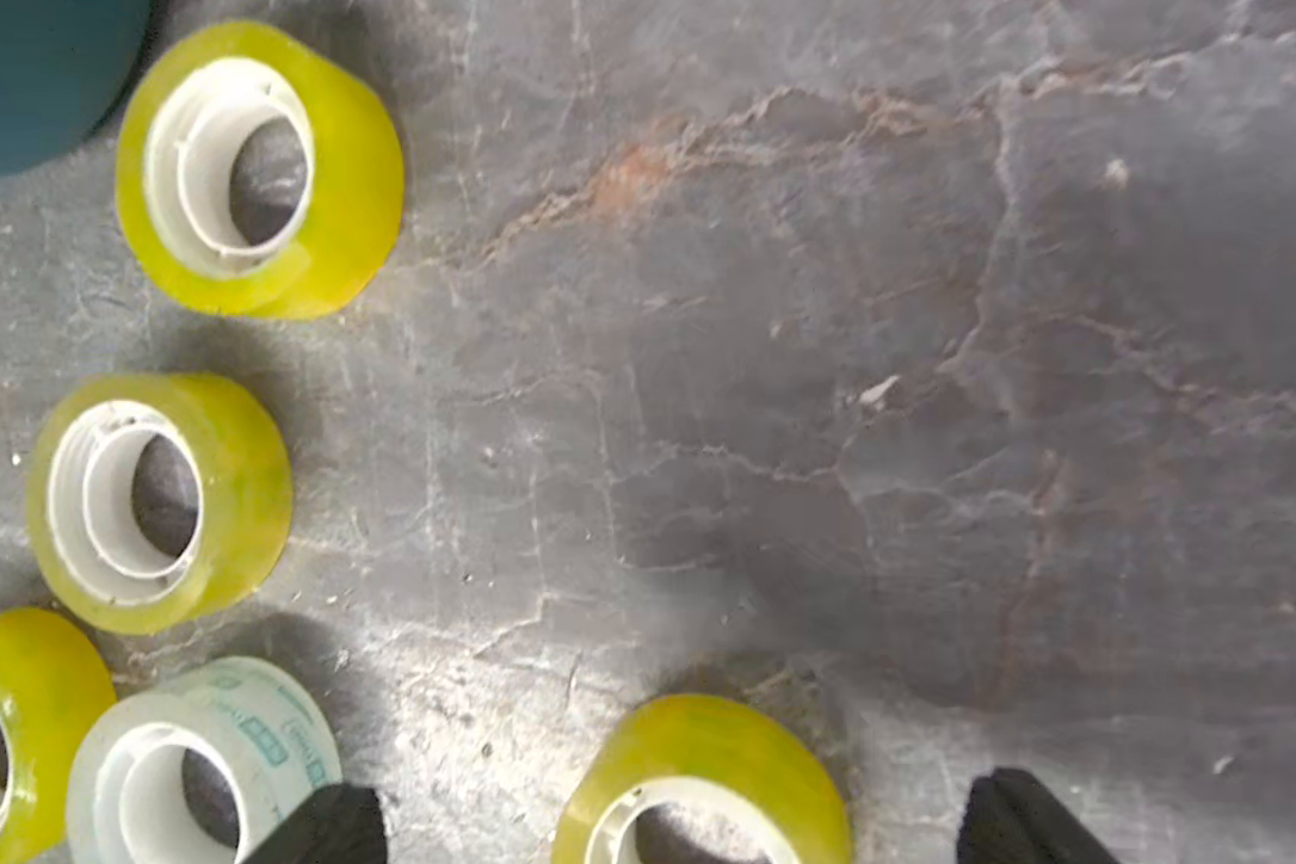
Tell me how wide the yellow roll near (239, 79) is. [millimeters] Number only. 52
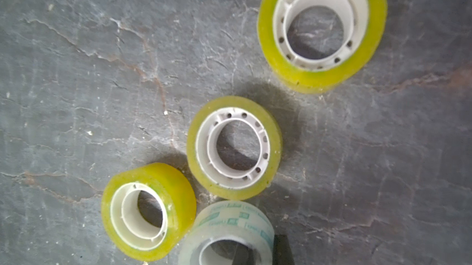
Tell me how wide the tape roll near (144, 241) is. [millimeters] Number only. 52
